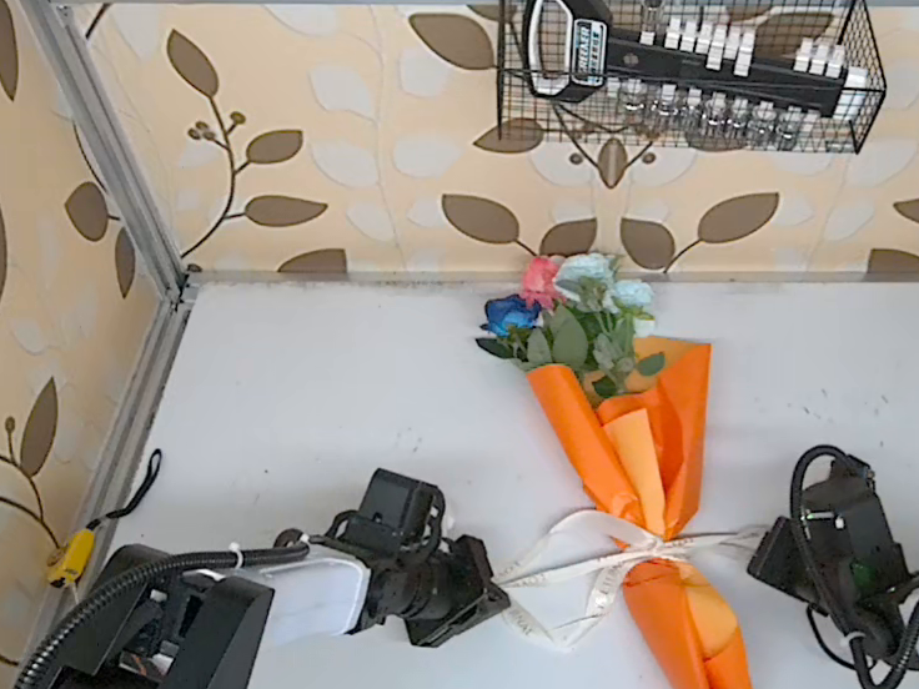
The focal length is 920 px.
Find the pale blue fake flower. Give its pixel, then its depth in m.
(603, 311), 1.161 m
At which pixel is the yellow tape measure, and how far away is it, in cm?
(76, 557), 98.2 cm
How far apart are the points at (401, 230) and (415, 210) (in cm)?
3.7
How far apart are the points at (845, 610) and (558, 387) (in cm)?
39.0
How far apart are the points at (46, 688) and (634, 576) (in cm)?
56.2
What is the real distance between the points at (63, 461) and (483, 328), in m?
0.494
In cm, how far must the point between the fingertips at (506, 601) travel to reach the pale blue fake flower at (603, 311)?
39.8
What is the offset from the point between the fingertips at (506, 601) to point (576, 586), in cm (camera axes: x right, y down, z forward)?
7.1, -1.7, -0.5
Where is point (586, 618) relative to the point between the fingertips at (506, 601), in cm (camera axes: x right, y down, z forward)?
8.1, 1.6, -0.8
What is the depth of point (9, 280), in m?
0.925
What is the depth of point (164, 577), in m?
0.529
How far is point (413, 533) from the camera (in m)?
0.796
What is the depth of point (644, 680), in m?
0.896
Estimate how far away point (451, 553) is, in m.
0.867
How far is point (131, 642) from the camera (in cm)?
52.0
